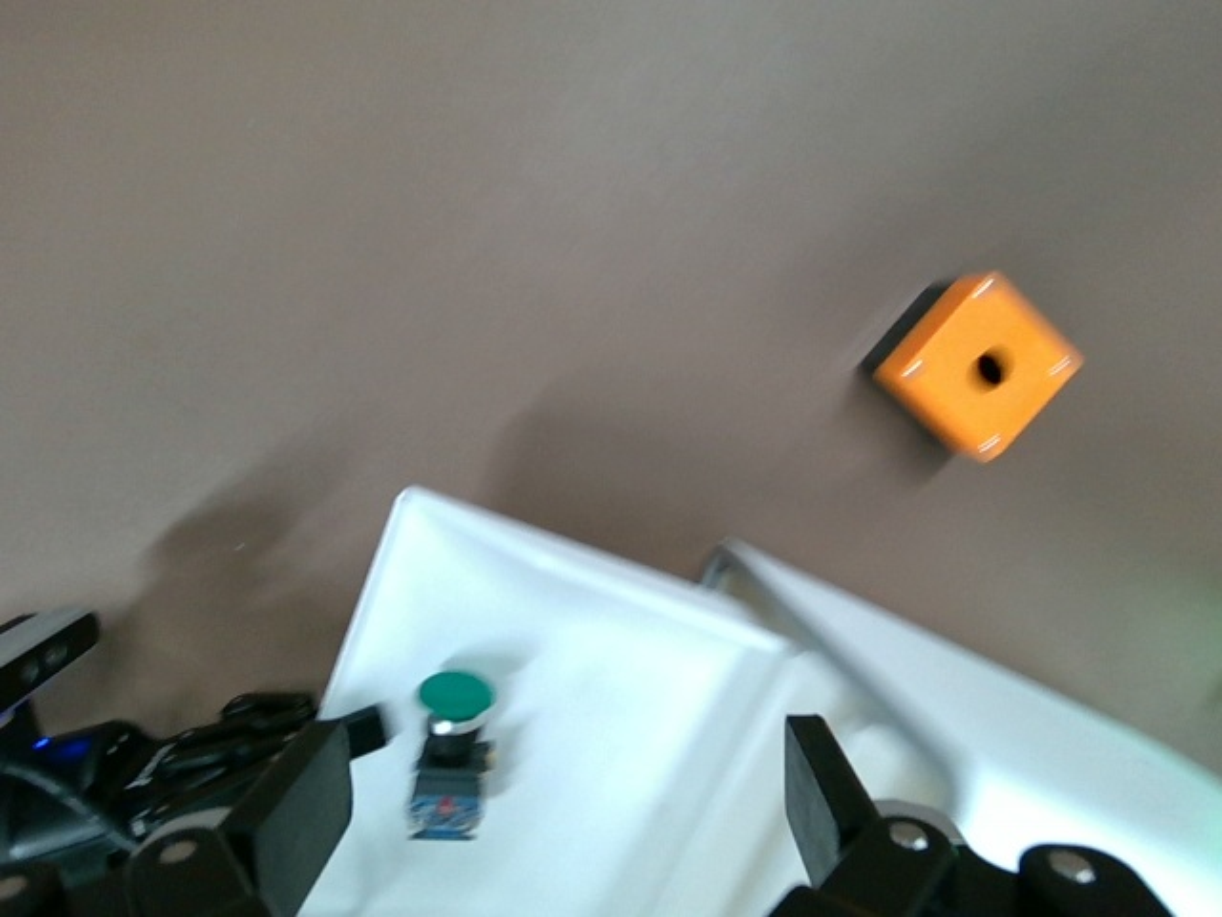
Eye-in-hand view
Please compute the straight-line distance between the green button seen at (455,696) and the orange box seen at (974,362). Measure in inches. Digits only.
13.0
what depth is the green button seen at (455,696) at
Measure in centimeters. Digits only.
37.0
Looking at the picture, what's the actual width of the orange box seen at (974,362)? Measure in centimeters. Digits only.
10.1
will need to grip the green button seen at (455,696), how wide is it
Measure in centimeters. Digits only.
2.4
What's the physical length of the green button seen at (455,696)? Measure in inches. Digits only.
1.4
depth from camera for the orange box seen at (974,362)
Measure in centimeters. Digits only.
40.8
